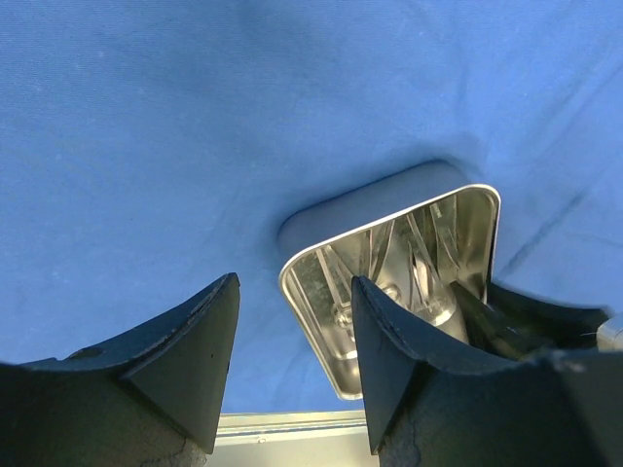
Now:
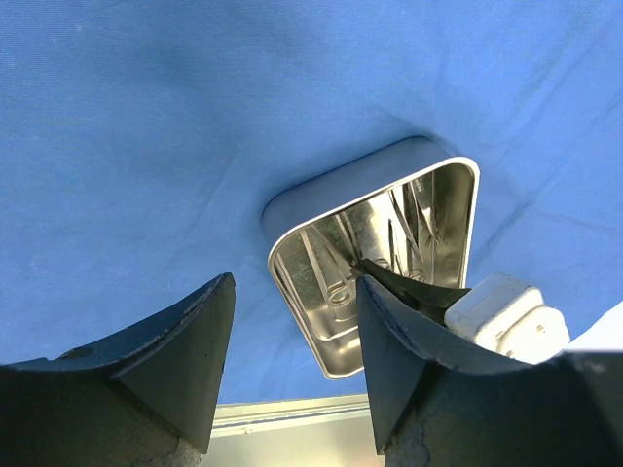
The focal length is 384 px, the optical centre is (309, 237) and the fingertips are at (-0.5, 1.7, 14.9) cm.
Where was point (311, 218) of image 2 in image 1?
[324, 240]
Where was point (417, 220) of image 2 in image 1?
[436, 244]
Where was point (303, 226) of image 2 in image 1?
[319, 245]
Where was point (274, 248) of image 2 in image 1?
[287, 265]
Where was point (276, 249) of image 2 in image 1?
[290, 266]
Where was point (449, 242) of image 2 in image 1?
[470, 267]
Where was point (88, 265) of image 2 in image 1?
[106, 275]
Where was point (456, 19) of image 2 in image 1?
[476, 40]
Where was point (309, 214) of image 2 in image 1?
[325, 234]
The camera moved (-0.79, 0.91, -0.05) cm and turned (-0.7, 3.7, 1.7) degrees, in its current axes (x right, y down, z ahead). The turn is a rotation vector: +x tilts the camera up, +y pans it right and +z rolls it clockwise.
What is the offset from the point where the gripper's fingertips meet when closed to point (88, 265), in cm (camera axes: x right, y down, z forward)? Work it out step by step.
Same point in image 1: (106, 275)
Lens distortion: small
Without the rotation = (106, 275) rotated by (0.7, -3.7, -1.7) degrees = (75, 278)
Disparity in x = 75 − 88 = -13 px
Pixels from centre = 75 − 309 = -234 px
Depth = (focal length × move right − pixels from centre × move ahead) ÷ disparity = (384 × (-0.79) − (-234) × (-0.05)) ÷ (-13) = (-303.36 − 11.7) ÷ (-13) = -315.06 ÷ (-13) = 24.2 cm
Right of the camera ≈ -14.1 cm
Down from the camera ≈ 1.7 cm
From the fingertips = (right, down, depth) − fingertips = (-14.1, 1.7, 24.2) − (-0.5, 1.7, 14.9) = (-13.6, 0.0, 9.3) cm
Is that point where the fingertips would close? no
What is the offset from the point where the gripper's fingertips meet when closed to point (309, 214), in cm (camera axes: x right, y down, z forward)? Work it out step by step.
Same point in image 1: (325, 234)
Lens distortion: small
Without the rotation = (325, 234) rotated by (0.7, -3.7, -1.7) degrees = (300, 229)
Disparity in y = 229 − 214 = 15 px
Pixels from centre = 229 − 237 = -8 px
Depth = (focal length × move down − pixels from centre × move ahead) ÷ disparity = (384 × 0.91 − (-8) × (-0.05)) ÷ 15 = (349.44 − 0.4) ÷ 15 = 349.04 ÷ 15 = 23.3 cm
Right of the camera = (x − centre x) × depth ÷ focal length = (309 − 309) × 23.3 ÷ 384 = 0.0 cm
Down from the camera = (y − centre y) × depth ÷ focal length = (214 − 237) × 23.3 ÷ 384 = -1.4 cm
From the fingertips = (right, down, depth) − fingertips = (0.0, -1.4, 23.3) − (-0.5, 1.7, 14.9) = (0.5, -3.1, 8.4) cm
Is that point where the fingertips would close? no
